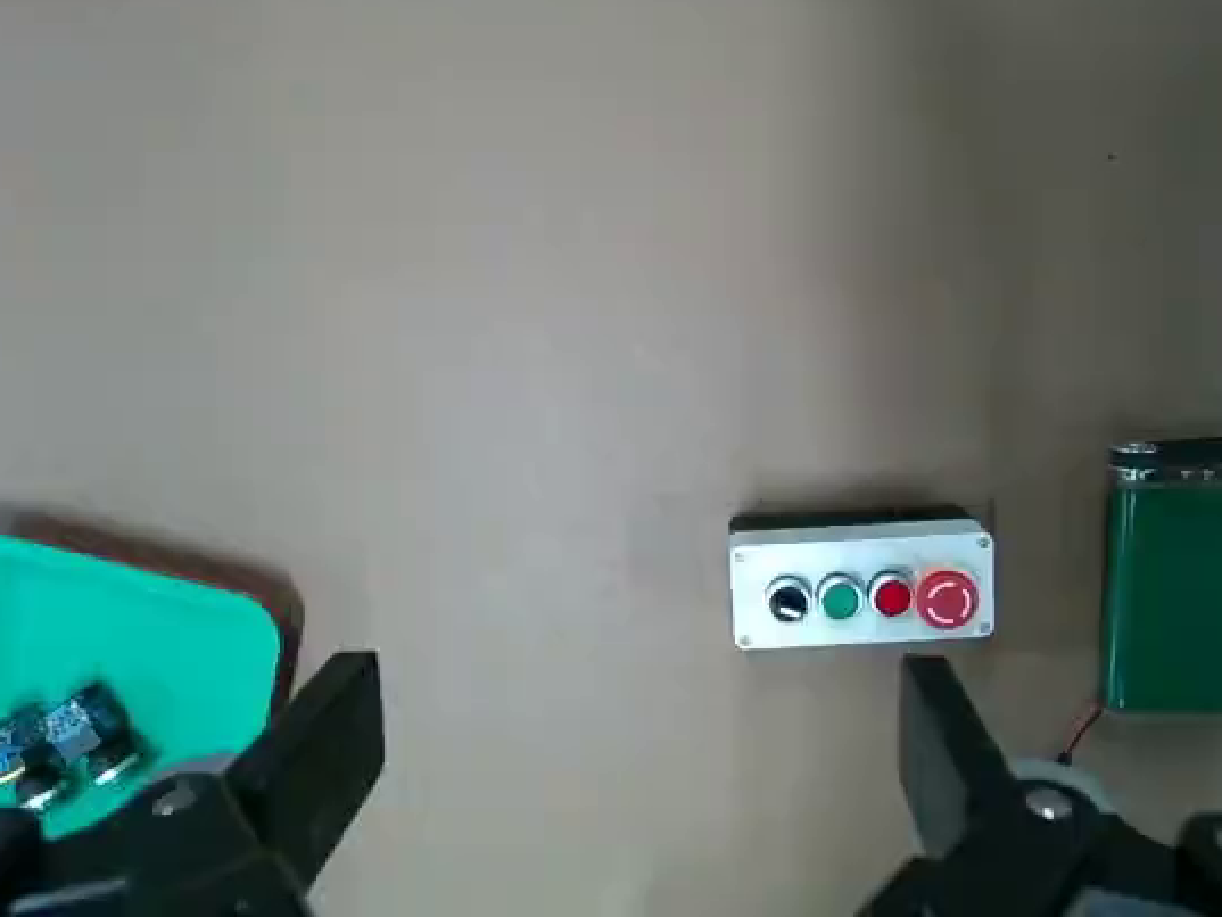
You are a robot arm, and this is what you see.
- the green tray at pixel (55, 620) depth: 0.664 m
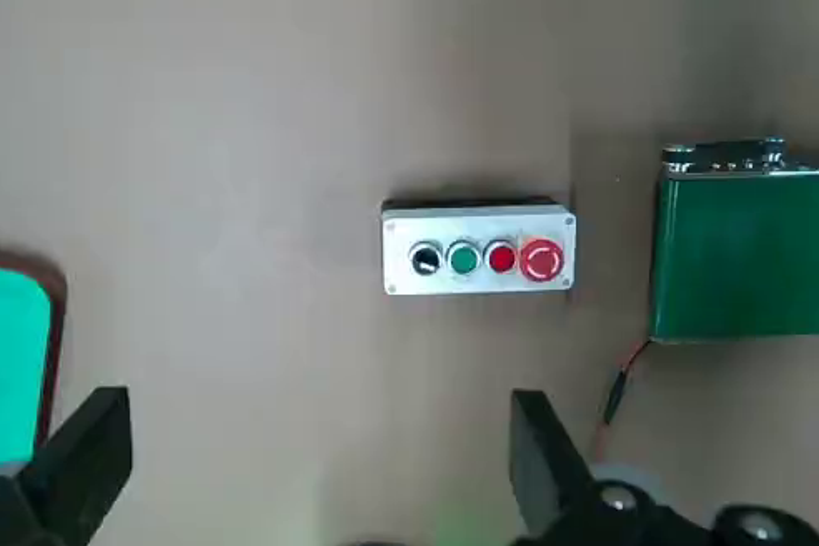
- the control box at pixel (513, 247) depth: 0.565 m
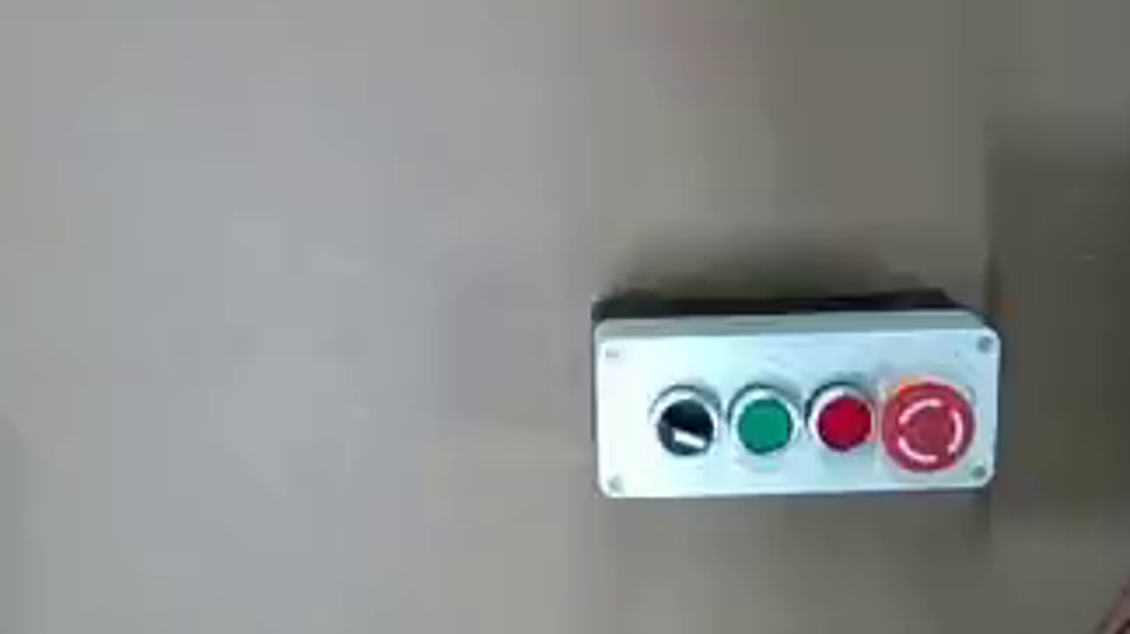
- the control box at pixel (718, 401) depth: 0.575 m
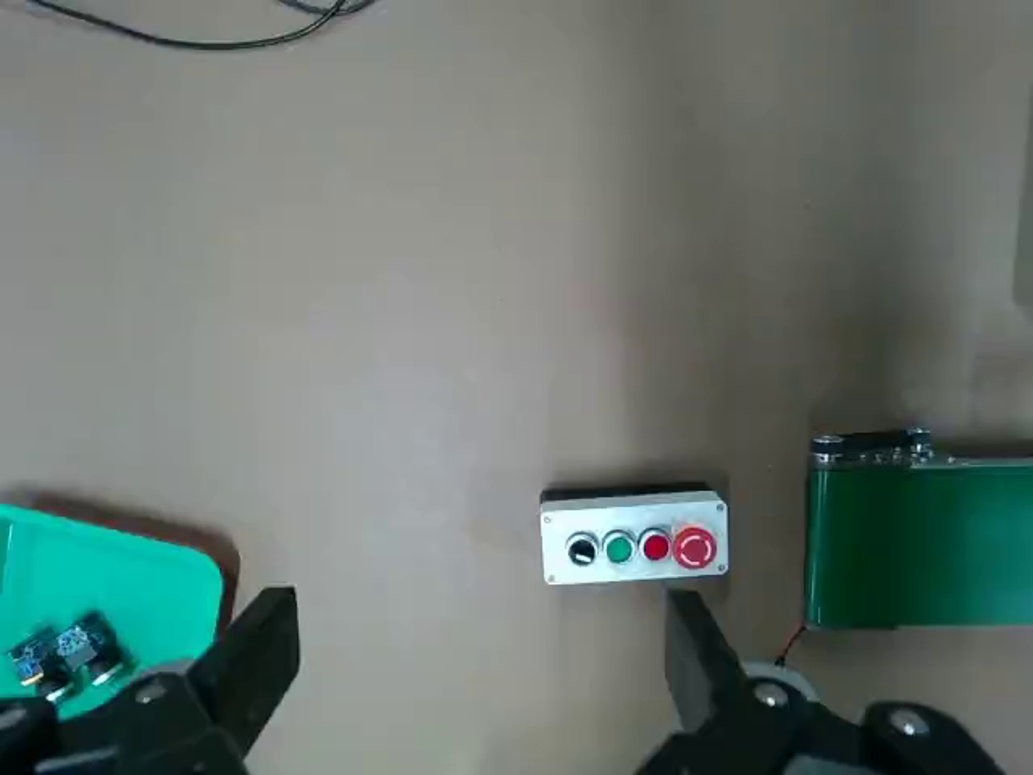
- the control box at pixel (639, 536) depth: 0.570 m
